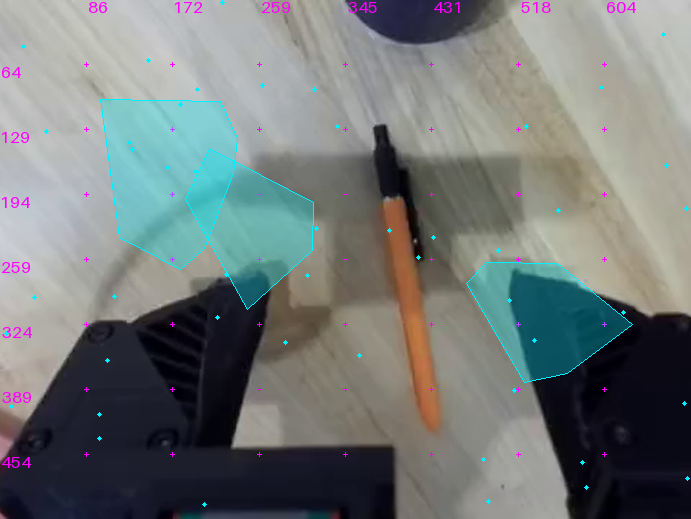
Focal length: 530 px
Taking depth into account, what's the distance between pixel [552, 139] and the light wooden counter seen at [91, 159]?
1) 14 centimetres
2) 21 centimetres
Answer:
2
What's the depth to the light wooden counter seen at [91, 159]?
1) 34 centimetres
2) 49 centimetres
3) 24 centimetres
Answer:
3
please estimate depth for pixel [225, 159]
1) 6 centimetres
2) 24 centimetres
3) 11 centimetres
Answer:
2
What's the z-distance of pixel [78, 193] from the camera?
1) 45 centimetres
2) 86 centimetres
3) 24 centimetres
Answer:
3
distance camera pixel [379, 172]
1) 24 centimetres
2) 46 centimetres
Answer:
1
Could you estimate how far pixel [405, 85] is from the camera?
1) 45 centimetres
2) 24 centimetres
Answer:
2
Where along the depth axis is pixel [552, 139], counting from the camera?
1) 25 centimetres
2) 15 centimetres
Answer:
1
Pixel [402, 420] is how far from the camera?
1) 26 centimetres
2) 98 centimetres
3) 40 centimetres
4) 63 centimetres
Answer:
1
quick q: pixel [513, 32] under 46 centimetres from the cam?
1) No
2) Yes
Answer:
2
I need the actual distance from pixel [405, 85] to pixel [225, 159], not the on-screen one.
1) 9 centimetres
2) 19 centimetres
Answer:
1
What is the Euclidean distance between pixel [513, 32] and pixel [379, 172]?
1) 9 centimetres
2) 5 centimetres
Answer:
1
